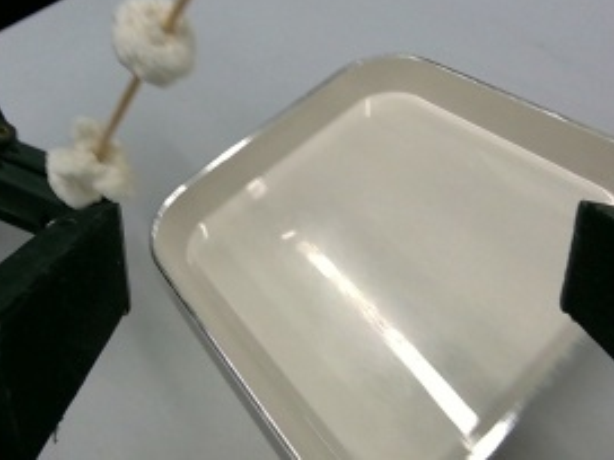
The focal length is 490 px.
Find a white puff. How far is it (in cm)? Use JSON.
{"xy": [86, 179], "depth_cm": 14.9}
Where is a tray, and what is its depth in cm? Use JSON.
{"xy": [362, 240], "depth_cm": 19.2}
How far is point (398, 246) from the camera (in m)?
0.186
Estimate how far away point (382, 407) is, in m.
0.150
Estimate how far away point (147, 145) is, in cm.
27.3
